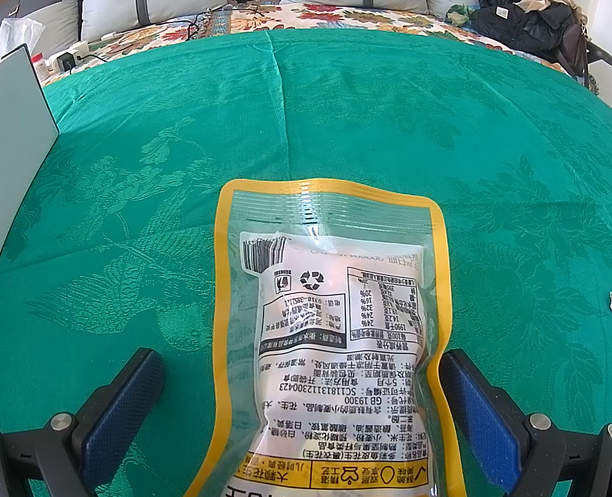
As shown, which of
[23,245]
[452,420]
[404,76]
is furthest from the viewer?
[404,76]

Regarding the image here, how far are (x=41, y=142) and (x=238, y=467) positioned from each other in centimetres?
28.3

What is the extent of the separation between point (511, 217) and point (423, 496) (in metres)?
0.156

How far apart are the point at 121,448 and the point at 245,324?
0.059 metres

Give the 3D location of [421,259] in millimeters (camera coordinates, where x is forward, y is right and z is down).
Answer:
(117, 44, 4)

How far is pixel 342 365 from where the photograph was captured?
86 mm

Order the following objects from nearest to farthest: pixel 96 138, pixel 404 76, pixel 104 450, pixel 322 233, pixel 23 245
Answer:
1. pixel 104 450
2. pixel 322 233
3. pixel 23 245
4. pixel 96 138
5. pixel 404 76

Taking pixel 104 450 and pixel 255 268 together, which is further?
pixel 255 268

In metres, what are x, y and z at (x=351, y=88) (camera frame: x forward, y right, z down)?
(0.250, 0.040, -0.137)

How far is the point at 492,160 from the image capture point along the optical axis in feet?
0.638

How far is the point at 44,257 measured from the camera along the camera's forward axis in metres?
0.137

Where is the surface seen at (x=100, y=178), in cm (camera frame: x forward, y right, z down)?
(17.6, -13.4, -4.7)

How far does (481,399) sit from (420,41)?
47.3cm

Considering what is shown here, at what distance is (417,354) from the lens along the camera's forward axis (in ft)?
0.294

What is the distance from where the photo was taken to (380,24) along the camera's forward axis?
0.708 metres

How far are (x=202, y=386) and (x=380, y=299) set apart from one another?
7.0 cm

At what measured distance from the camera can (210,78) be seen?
0.266m

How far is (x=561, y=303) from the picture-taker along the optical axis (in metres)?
0.125

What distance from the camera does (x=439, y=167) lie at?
185 mm

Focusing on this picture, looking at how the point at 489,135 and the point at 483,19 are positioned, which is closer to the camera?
the point at 489,135

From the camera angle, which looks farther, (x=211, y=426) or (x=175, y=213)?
(x=175, y=213)

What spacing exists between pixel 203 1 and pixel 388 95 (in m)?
0.984

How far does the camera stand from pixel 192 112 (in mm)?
223
